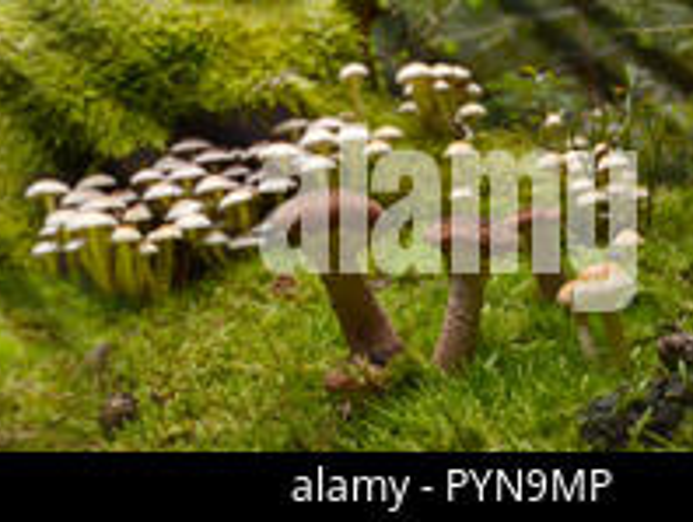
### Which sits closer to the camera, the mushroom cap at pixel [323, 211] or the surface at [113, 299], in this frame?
the mushroom cap at pixel [323, 211]

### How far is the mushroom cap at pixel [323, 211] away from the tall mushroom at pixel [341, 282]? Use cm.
7 cm

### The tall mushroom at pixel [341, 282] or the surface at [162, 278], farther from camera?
the surface at [162, 278]

